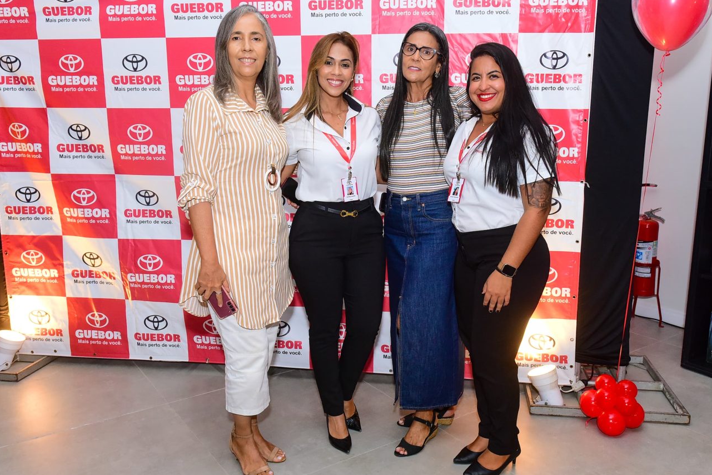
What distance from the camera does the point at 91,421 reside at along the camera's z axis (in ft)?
9.09

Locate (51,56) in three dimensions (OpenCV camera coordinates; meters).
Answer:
(-1.64, -0.97, 3.17)

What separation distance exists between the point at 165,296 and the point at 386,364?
1303 mm

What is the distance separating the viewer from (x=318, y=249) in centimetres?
230

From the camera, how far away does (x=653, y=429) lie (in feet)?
8.86

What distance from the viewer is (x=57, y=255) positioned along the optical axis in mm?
3376

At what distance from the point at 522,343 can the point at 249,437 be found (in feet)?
5.07

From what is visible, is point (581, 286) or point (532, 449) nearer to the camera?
point (532, 449)

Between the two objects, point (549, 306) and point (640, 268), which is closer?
point (549, 306)

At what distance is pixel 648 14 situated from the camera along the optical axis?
8.57ft

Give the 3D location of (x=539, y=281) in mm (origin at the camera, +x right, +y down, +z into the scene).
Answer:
(659, 160, 2115)

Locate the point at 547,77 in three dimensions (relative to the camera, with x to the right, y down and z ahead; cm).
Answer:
(94, -78, 290)

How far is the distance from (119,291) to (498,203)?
231 cm

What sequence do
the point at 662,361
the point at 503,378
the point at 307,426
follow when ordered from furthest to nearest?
the point at 662,361 → the point at 307,426 → the point at 503,378

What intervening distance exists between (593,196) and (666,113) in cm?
131

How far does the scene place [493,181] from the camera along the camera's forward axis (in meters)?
2.04

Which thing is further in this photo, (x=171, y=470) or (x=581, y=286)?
(x=581, y=286)

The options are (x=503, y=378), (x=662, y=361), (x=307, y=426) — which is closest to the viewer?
(x=503, y=378)

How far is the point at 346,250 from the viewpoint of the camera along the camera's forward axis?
7.60 ft

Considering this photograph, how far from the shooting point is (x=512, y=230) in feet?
6.83

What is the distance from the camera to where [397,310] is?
241 cm

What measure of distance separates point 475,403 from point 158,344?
1.81m

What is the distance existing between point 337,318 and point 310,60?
3.37 ft
